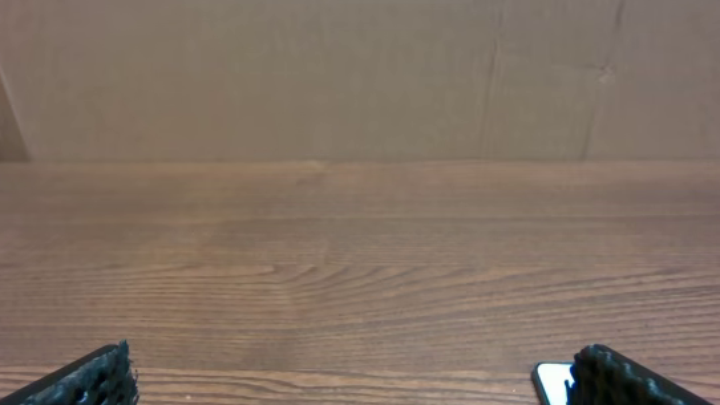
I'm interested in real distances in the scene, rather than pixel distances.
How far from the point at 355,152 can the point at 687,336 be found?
42.3 cm

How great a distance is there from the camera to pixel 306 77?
572mm

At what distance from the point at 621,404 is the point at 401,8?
1.773ft

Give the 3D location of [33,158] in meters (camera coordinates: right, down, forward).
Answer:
(-0.489, -0.066, 0.621)

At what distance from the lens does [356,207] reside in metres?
0.50

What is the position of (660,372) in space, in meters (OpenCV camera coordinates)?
(0.202, 0.115, 0.293)

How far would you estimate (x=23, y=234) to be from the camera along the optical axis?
446 millimetres

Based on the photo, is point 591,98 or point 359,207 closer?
point 359,207

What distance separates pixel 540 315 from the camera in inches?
13.44

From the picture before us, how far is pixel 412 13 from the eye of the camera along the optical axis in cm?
54.1

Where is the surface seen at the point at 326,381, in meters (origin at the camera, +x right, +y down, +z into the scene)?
(-0.023, 0.120, 0.282)

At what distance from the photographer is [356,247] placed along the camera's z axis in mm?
424

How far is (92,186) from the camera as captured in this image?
54.8 cm

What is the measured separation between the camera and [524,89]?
0.58 m

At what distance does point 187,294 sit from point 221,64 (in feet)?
1.09

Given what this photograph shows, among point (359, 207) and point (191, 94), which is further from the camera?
point (191, 94)

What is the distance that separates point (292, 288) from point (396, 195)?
203mm

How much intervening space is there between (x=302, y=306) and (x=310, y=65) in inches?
13.48

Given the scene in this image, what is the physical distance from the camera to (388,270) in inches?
15.49

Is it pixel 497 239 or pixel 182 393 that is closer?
pixel 182 393

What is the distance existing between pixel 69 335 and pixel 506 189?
47.5 cm

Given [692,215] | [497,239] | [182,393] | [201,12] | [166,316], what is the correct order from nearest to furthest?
[182,393] < [166,316] < [497,239] < [692,215] < [201,12]

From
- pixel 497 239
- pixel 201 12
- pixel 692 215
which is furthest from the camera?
pixel 201 12
